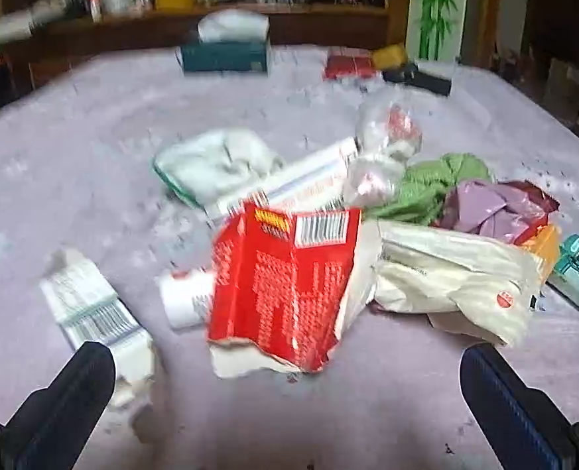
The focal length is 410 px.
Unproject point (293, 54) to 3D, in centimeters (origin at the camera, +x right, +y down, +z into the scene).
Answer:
(0.8, -34.6, 73.1)

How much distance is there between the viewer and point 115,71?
0.695 m

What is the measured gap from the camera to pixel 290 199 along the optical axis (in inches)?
10.25

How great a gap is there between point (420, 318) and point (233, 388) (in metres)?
0.113

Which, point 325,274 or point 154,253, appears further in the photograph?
point 154,253

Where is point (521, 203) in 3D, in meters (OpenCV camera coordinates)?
(0.142, -0.019, 0.221)

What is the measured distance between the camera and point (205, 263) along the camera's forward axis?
264 mm

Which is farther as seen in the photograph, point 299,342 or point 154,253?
point 154,253

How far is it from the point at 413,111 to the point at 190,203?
348 millimetres

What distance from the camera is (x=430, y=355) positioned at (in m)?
0.202

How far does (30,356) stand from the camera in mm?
191

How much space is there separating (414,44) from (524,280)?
3.577 ft

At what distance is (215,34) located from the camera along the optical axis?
0.639 metres

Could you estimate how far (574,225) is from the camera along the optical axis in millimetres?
301

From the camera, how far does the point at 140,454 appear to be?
0.502ft

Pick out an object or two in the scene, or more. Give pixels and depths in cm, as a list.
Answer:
- purple wrapper (484,207): 21.7 cm
- crumpled cream paper bag (457,280): 18.9 cm
- white tube (182,297): 20.2 cm
- bench (40,184): 34.8 cm
- white cloth (219,164): 28.0 cm
- torn red carton (285,287): 20.4 cm

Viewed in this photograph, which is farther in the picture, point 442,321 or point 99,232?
point 99,232

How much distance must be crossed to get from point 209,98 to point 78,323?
0.430 metres
